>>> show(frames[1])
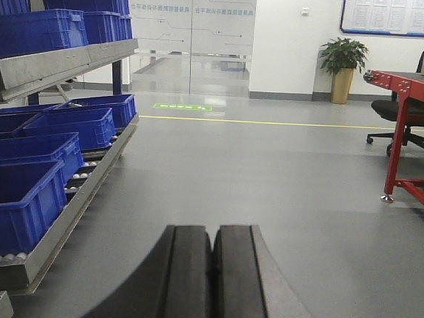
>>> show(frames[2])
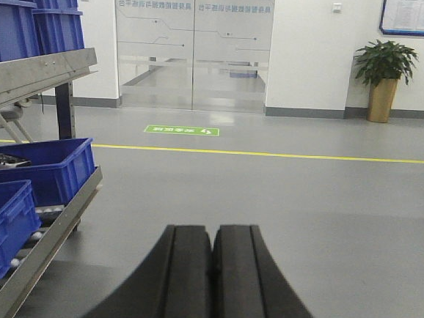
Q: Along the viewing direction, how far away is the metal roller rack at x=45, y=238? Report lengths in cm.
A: Roughly 112 cm
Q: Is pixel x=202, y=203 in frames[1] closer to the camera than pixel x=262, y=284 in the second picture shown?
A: No
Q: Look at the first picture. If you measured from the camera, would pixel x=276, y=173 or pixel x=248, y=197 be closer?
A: Pixel x=248, y=197
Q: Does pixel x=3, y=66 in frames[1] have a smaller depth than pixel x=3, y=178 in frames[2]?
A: Yes
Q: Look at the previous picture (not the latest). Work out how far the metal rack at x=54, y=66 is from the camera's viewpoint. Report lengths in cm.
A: Roughly 118 cm
